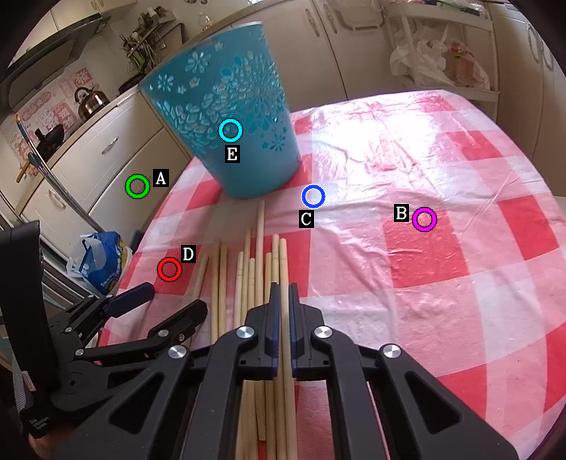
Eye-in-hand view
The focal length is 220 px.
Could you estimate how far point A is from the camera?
104.8cm
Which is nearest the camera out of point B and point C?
point B
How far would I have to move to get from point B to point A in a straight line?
136.1cm
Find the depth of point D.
20.5cm
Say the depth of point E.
15.8cm
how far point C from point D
16.4cm
